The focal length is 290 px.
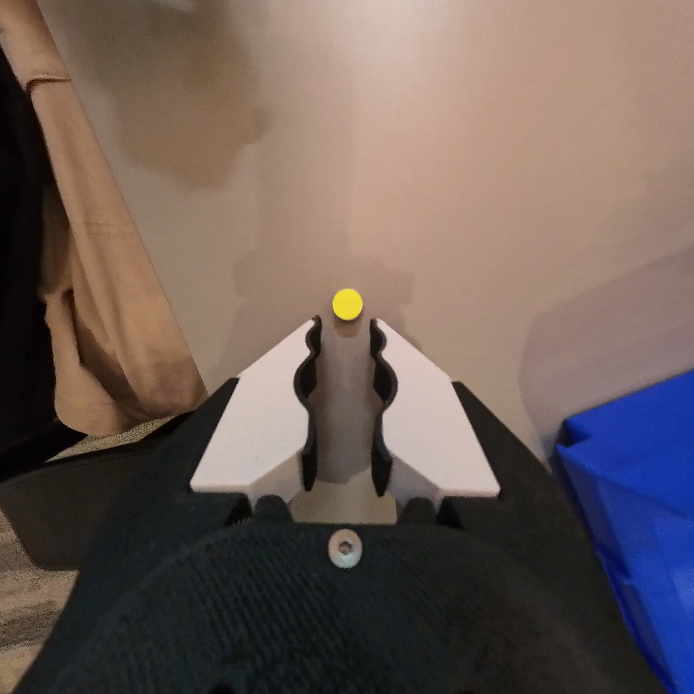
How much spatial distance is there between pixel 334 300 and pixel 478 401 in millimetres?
93

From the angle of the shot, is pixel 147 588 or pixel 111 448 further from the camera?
pixel 111 448

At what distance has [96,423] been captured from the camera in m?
0.216

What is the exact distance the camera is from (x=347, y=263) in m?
0.162

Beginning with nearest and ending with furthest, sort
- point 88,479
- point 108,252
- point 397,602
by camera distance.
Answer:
point 397,602
point 108,252
point 88,479

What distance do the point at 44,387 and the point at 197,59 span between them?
23.6 centimetres

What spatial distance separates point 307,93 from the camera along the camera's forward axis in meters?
0.146

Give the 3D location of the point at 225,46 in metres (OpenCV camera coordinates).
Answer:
(-0.060, -0.149, 0.144)

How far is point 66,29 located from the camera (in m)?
0.147

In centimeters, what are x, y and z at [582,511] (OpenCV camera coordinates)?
(14.6, 10.2, 18.0)

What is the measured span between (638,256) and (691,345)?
0.193 ft

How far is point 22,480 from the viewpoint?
0.784ft

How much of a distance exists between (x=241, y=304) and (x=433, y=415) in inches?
5.18

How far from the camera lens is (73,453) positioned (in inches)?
15.03

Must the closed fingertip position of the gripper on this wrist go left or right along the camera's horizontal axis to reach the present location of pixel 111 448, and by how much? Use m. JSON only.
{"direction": "left", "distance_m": 0.186}

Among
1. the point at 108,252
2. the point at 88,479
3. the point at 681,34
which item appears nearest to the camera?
the point at 681,34

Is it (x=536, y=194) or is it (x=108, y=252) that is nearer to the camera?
(x=536, y=194)

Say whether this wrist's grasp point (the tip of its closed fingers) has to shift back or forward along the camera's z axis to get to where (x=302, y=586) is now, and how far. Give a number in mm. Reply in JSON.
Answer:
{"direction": "back", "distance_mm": 107}

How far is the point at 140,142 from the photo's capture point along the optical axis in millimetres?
156

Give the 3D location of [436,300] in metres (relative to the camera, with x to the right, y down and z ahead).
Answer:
(0.050, -0.026, 0.163)

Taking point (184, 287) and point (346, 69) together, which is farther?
point (184, 287)

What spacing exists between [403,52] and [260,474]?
19.2 cm

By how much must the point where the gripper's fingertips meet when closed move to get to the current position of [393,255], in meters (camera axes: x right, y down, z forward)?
(0.025, -0.036, 0.007)

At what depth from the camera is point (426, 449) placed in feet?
0.235

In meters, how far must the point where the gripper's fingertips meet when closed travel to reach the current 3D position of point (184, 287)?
0.099

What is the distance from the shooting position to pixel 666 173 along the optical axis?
143mm

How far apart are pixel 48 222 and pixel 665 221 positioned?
358 millimetres
